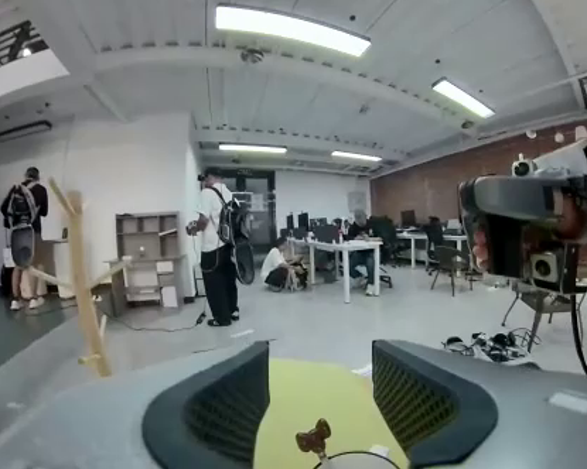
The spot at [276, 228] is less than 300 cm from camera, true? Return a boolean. False
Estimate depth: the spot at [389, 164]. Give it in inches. It's about 225.6 in away.
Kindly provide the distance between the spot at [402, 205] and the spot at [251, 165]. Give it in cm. Roughly 438.0 cm in a straight line.
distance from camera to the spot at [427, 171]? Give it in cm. Close to 487.4 cm.
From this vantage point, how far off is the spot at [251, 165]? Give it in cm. 531.9 cm, roughly.
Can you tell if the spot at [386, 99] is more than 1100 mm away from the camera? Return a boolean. True
